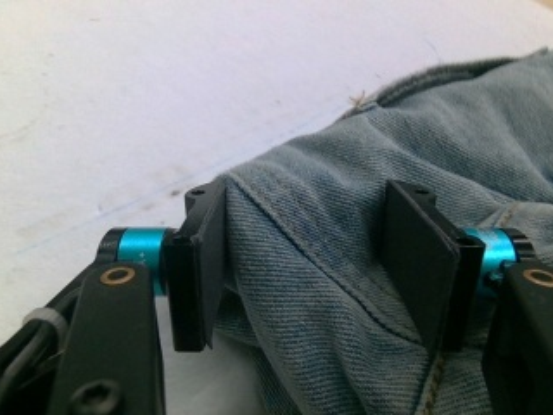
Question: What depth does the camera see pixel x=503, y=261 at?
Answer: approx. 0.079 meters

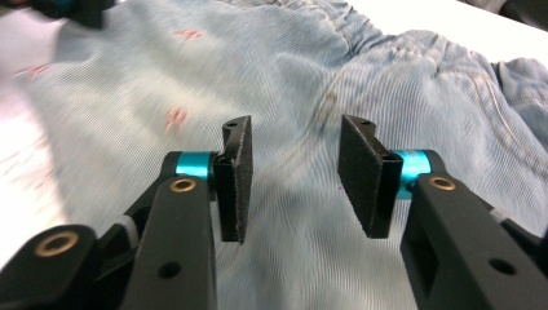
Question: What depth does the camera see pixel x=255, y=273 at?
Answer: approx. 0.149 meters

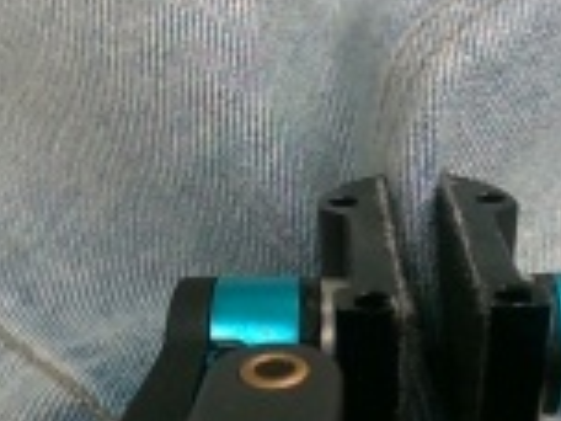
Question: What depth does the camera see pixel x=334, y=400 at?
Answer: approx. 0.070 meters

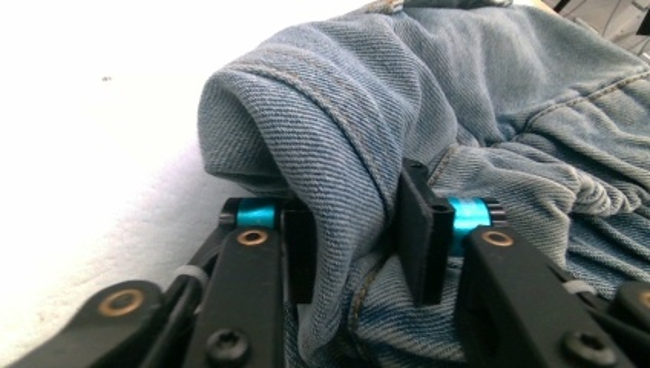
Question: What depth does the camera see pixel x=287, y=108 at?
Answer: approx. 0.067 meters

